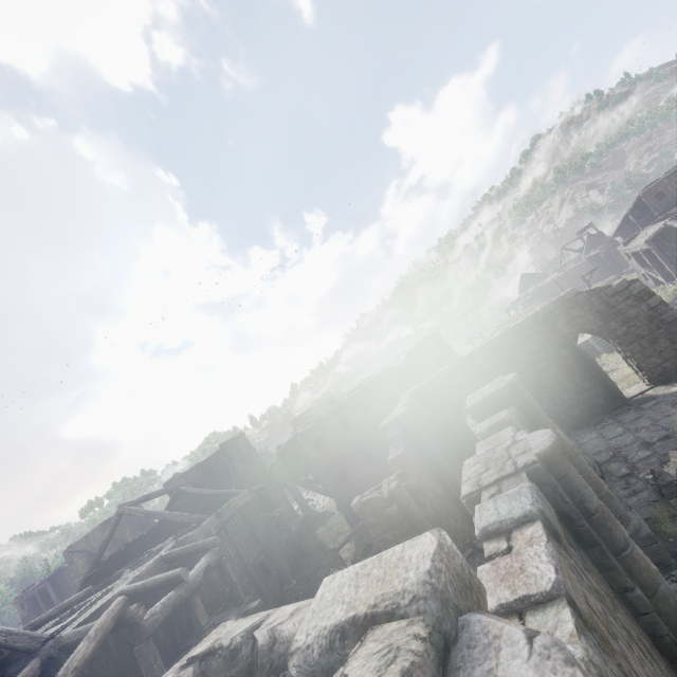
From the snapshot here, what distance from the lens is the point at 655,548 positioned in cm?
841

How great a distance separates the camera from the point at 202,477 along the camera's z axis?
34.6 metres

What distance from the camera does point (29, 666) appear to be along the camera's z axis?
891cm

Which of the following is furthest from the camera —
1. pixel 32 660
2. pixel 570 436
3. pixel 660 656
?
pixel 570 436

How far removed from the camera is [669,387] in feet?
50.7

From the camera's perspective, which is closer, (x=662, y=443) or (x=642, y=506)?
(x=642, y=506)

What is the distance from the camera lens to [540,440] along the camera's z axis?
5.29 metres

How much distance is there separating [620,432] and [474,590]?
18.2 metres

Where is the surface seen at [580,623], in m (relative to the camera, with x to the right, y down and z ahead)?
(1.92, 2.26, 2.69)

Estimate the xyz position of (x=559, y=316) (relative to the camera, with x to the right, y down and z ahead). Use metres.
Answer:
(11.28, -1.11, 17.31)

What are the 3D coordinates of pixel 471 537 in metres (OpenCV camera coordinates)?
(5.60, 8.41, 14.27)

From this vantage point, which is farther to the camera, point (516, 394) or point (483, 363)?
point (483, 363)

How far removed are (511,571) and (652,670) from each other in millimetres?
2022

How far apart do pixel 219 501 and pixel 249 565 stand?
6.10 metres

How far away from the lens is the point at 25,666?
8945mm

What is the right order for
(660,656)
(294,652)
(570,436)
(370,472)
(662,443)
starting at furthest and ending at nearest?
(370,472), (570,436), (662,443), (660,656), (294,652)

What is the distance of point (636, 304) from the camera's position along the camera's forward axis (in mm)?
16125

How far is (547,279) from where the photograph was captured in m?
59.1

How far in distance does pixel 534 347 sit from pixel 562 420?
4067 millimetres

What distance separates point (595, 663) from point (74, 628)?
539 inches

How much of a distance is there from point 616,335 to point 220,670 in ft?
67.9

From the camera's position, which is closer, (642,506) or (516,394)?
(516,394)

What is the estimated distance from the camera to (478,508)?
4.57m
